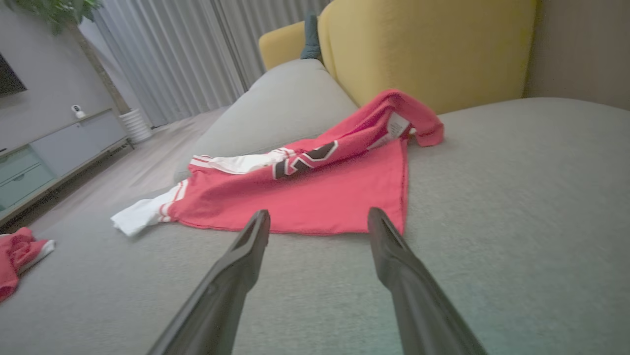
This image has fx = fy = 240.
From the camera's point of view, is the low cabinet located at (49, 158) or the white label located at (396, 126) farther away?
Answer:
The low cabinet.
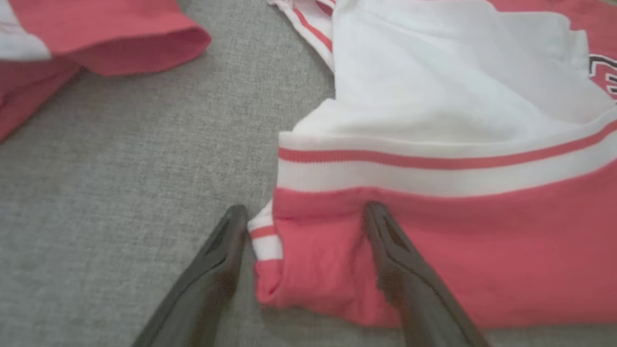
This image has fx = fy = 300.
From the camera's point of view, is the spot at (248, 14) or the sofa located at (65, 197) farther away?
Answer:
The spot at (248, 14).
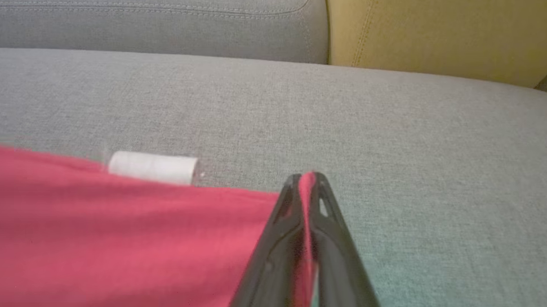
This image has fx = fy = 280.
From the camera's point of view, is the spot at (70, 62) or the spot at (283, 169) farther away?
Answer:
The spot at (70, 62).
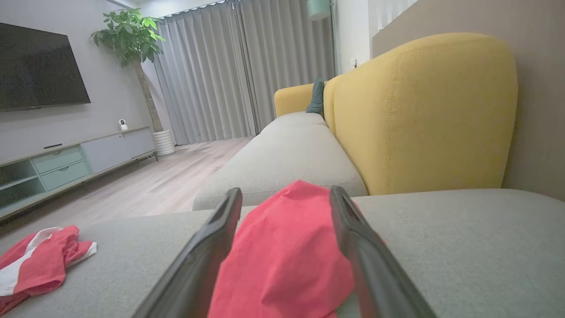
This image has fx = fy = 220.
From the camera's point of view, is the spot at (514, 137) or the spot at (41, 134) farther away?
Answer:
The spot at (41, 134).
